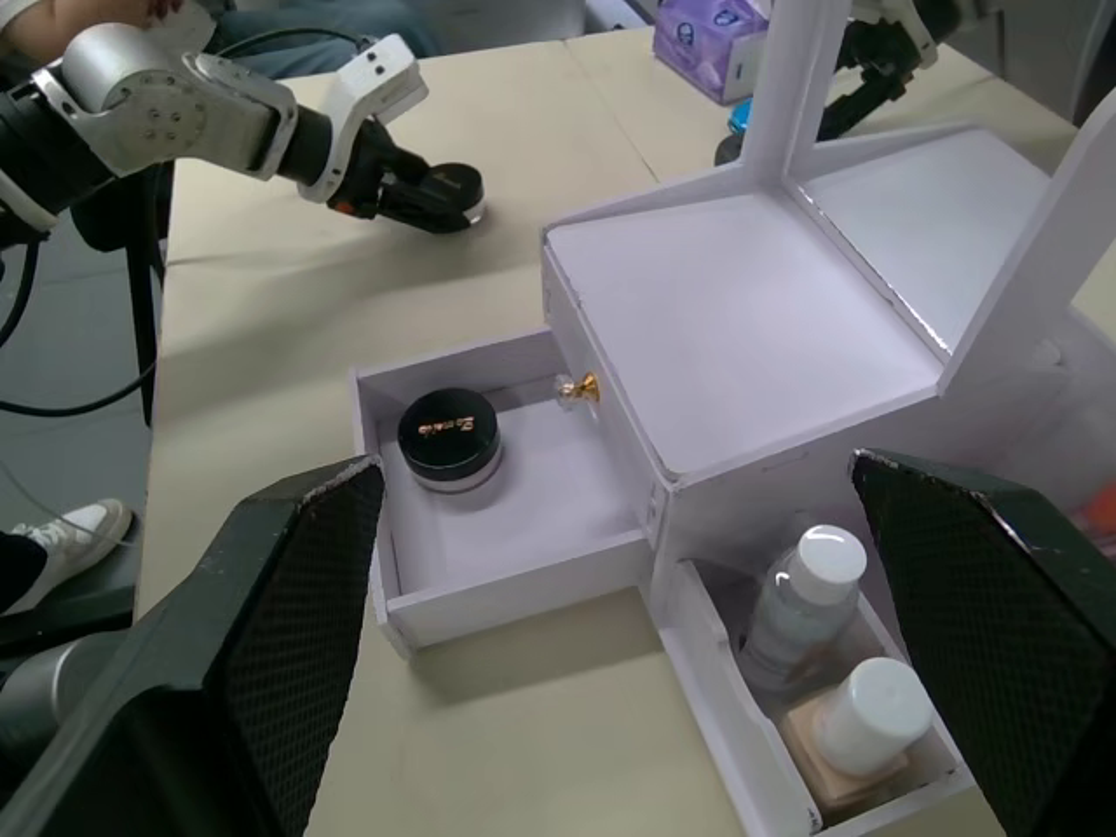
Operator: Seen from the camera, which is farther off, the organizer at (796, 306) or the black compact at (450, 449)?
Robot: The black compact.
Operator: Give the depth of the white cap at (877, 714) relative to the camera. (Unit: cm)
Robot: 19.4 cm.
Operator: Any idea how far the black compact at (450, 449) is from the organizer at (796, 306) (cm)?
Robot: 17.7 cm.
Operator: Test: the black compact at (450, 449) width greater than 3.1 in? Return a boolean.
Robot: False
